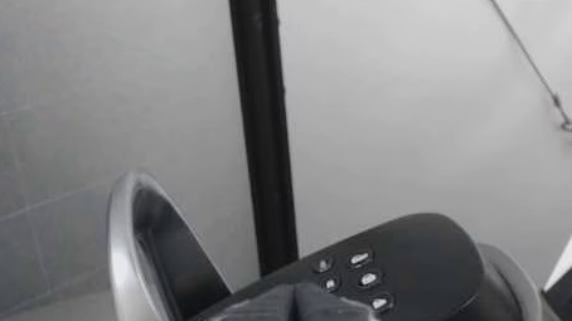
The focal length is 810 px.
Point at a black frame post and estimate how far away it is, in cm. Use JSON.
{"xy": [253, 3], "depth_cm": 44.1}
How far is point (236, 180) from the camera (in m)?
0.49
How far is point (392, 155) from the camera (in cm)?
58.8
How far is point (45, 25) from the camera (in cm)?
37.6
